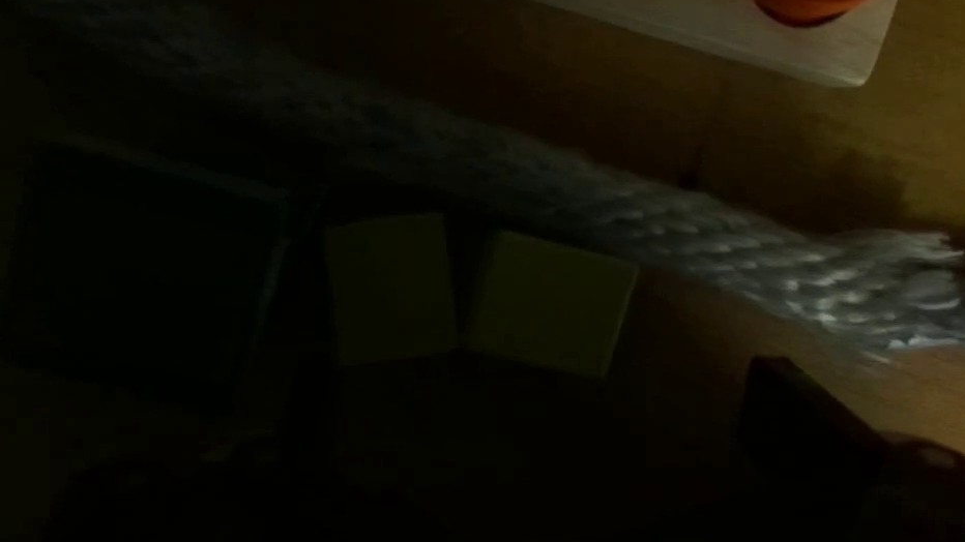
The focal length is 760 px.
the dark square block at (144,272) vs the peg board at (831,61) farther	The peg board.
